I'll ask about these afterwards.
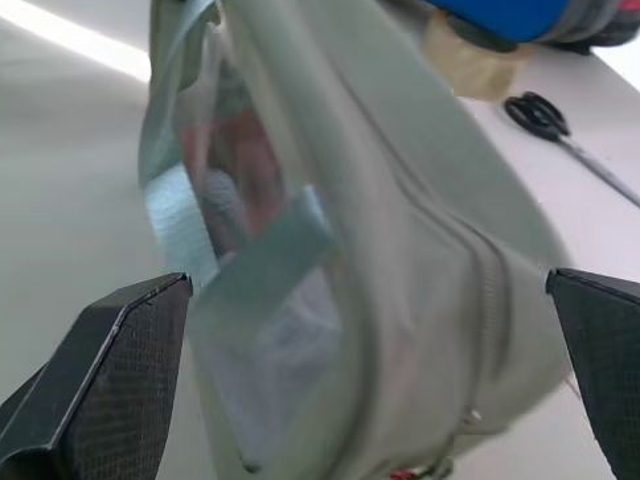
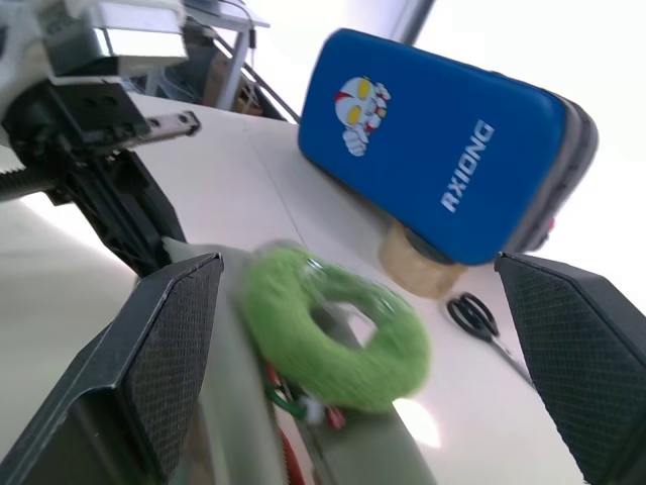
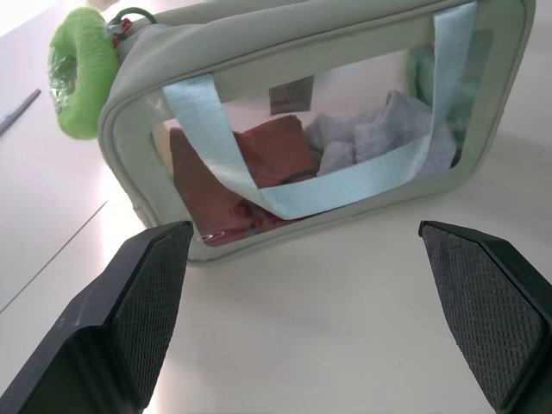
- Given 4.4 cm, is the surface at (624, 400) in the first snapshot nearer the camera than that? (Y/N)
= N.
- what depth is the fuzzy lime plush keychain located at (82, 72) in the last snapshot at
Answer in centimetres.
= 17.9
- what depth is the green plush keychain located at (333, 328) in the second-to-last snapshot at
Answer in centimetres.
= 16.6
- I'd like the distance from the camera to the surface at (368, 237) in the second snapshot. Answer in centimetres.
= 52.9
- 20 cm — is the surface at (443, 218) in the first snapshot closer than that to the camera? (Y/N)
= Y.
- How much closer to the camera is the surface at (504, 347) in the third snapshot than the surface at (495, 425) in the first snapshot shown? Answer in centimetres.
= 10.1
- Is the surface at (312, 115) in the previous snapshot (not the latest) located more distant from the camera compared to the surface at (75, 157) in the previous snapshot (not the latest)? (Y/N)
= Y.
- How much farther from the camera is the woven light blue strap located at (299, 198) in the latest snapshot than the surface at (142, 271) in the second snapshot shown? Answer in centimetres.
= 3.6
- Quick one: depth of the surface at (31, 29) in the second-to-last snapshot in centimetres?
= 14.8
